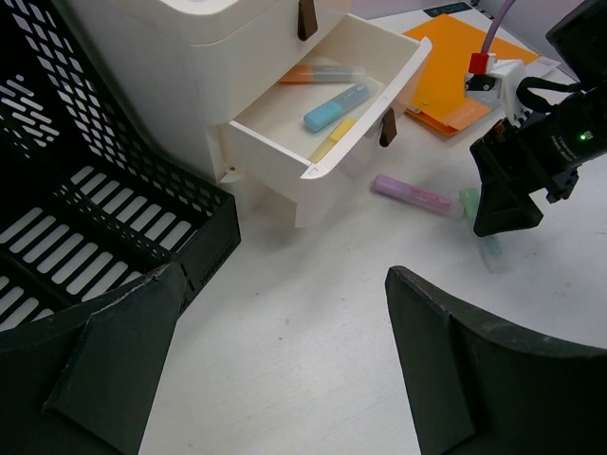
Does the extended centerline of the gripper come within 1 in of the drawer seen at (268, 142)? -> No.
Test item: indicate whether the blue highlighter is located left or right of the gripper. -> For the blue highlighter, it's right.
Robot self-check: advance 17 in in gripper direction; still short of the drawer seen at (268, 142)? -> No.
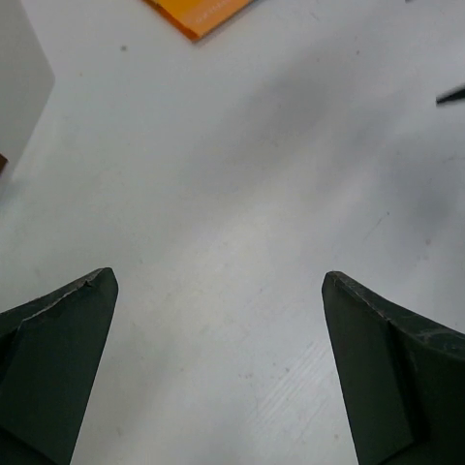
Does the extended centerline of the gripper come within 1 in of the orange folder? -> No.
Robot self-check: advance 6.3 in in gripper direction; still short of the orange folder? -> Yes.
